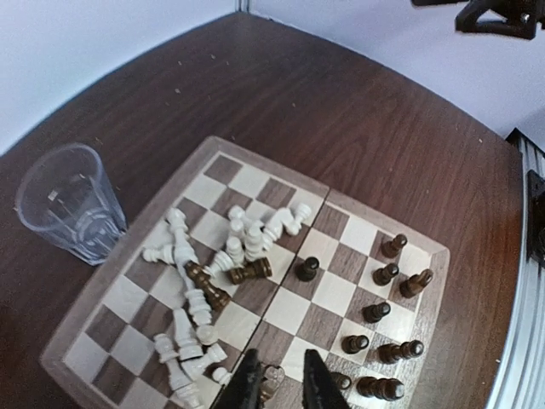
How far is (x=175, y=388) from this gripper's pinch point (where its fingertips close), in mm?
124

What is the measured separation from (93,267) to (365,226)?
26.8 centimetres

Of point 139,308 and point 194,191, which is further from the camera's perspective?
point 194,191

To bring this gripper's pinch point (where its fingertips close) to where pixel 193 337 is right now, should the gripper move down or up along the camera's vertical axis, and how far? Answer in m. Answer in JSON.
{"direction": "down", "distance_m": 0.037}

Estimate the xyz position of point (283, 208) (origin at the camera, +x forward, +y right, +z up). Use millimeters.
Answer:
(240, 2, 4)

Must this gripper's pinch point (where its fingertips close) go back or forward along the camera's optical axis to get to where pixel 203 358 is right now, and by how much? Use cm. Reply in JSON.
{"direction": "forward", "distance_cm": 8.7}

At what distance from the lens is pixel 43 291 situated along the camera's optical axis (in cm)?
21.4

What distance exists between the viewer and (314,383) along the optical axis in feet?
0.237

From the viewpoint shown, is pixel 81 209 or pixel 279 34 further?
pixel 279 34

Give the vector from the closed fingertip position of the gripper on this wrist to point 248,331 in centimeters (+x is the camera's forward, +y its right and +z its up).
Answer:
(11.1, -2.6, -3.7)

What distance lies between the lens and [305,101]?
392mm

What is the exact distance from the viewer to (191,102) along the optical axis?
368 millimetres

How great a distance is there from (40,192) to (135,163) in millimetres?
127

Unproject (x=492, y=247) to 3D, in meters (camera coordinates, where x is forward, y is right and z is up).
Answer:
(0.297, 0.272, -0.045)

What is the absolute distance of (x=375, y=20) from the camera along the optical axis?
18.49 inches

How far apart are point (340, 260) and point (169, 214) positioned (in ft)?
0.501

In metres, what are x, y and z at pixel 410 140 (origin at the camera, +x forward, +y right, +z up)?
(0.378, 0.187, 0.105)

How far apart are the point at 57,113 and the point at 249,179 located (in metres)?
0.353

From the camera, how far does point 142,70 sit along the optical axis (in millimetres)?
408

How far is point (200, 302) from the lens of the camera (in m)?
0.197

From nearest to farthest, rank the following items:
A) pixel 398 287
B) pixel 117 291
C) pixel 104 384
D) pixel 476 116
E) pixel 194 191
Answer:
pixel 104 384
pixel 117 291
pixel 398 287
pixel 194 191
pixel 476 116

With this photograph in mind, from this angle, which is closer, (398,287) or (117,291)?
(117,291)

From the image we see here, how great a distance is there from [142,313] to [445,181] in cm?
38.4

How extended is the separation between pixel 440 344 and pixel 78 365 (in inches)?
12.82

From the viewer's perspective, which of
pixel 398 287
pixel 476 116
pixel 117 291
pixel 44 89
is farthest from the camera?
pixel 476 116

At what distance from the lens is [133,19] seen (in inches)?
15.74

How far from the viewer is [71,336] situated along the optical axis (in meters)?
0.179
